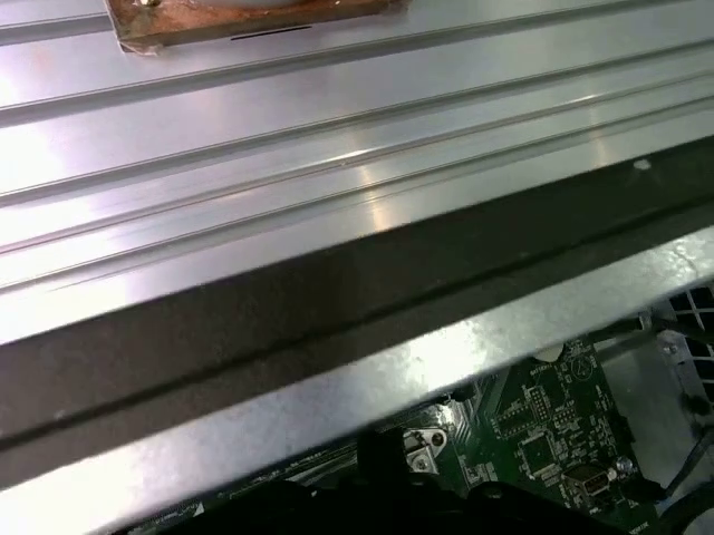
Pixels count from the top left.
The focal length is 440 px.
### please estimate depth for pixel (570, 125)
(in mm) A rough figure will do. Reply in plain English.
264mm or so.

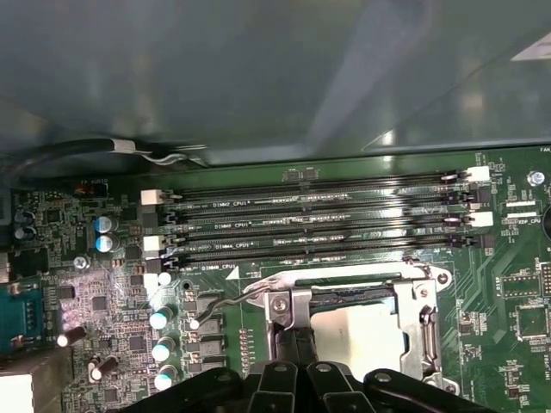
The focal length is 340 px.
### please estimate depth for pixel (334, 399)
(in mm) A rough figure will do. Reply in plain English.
84mm or so.

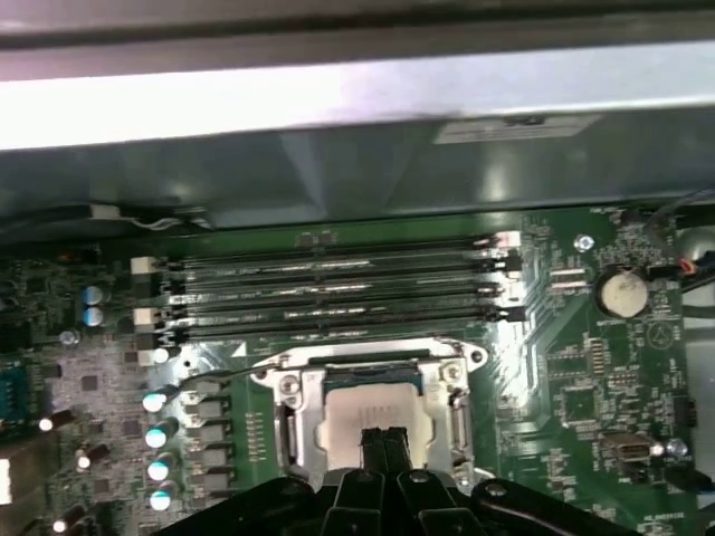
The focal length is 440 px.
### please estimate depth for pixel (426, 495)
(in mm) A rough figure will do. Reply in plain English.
103mm or so.

